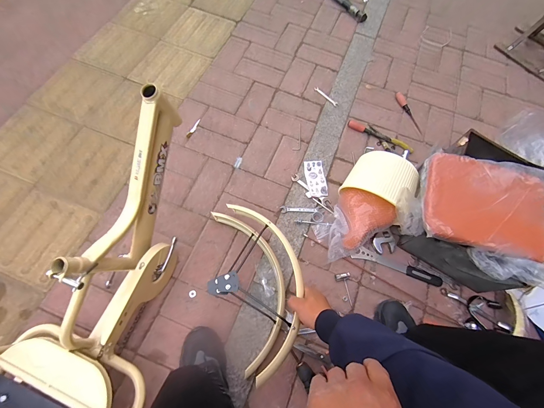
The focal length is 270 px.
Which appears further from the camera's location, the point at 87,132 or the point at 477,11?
the point at 477,11

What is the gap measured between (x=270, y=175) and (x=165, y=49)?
0.669 metres

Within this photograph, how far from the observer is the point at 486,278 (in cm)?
69.7

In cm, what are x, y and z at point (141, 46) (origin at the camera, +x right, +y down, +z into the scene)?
(-50.5, -60.9, 103.2)

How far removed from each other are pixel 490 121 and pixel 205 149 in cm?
112.2

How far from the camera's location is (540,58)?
1.151 metres

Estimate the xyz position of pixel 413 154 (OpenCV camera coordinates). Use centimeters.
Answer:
(51.7, -18.2, 97.9)

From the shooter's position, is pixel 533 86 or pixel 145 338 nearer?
pixel 145 338

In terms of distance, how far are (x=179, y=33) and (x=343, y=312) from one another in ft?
3.936

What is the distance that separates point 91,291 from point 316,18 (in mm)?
1336

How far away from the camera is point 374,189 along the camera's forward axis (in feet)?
2.445

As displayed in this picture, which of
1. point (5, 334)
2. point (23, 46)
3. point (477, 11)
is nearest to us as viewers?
point (5, 334)

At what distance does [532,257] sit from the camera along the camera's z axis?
2.169ft

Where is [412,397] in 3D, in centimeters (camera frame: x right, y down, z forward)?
(17.6, 24.2, 33.3)

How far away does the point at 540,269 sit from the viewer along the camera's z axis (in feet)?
2.065

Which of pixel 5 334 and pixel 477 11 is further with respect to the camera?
pixel 477 11

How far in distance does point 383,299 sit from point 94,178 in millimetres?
945

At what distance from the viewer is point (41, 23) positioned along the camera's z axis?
1007 millimetres

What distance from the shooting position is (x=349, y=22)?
1173mm

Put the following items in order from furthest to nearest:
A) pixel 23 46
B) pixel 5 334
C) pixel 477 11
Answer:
pixel 477 11, pixel 23 46, pixel 5 334

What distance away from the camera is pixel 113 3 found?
1.094 m

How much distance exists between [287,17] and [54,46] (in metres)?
0.923

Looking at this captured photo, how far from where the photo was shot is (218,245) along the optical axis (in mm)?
801
